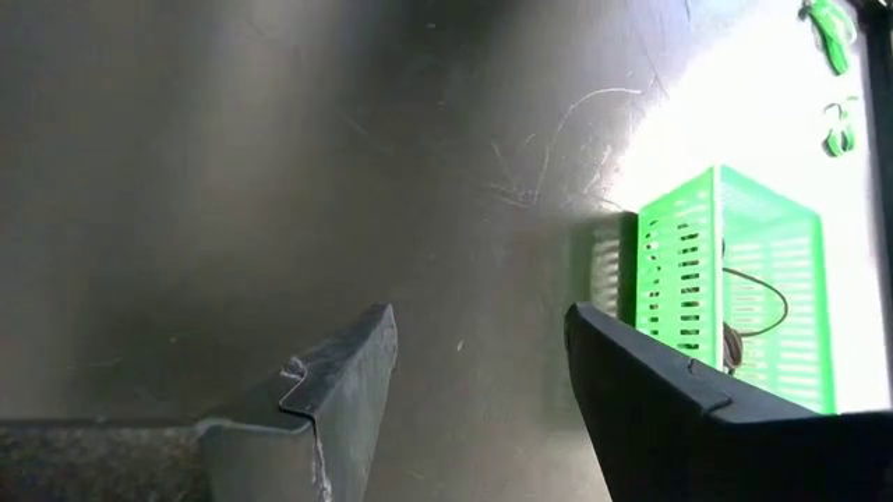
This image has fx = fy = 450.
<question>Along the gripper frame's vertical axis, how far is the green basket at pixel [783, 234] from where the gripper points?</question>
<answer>Move the gripper 3.2 centimeters down.</answer>
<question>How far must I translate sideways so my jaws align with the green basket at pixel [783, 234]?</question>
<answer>I'd say 19.8 centimeters to the right.</answer>
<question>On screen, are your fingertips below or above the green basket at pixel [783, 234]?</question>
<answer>The fingertips appear below the green basket at pixel [783, 234] in the image.</answer>
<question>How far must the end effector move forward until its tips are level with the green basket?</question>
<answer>16.9 centimeters in the pointing direction.</answer>
